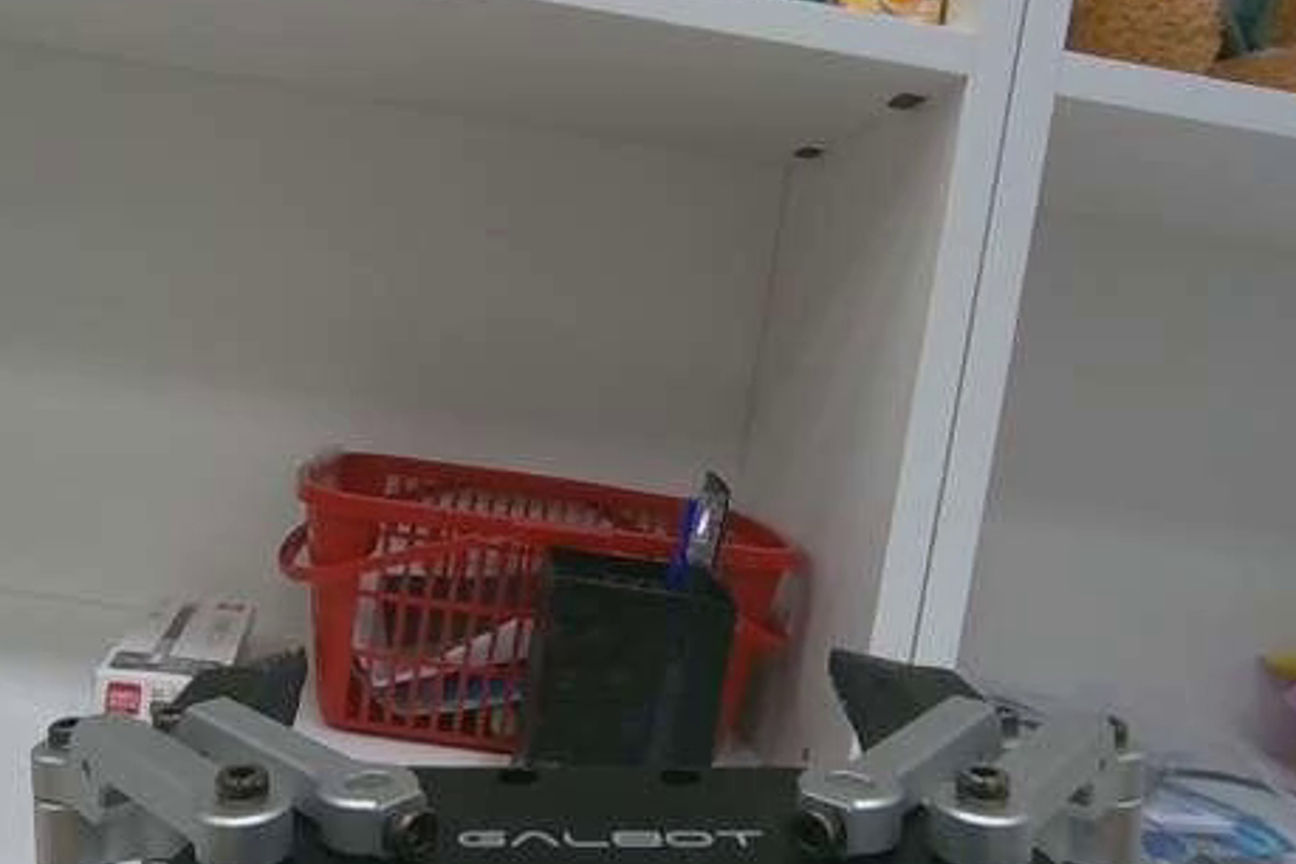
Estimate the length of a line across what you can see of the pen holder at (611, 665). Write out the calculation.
Real size ≈ 7.4 cm
Edges: (532, 654), (722, 682)
Apparent size = sqrt((722 - 532)^2 + (682 - 654)^2) = 192 px
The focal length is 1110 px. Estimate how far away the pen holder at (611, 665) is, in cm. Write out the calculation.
Depth = focal length * real size / apparent size = 1110 * 7.4 / 192 = 42.8 cm
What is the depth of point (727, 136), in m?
0.621
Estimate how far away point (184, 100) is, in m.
0.652
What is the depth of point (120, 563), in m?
0.672
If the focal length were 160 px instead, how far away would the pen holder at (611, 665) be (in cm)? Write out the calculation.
Depth = focal length * real size / apparent size = 160 * 7.4 / 192 = 6.2 cm
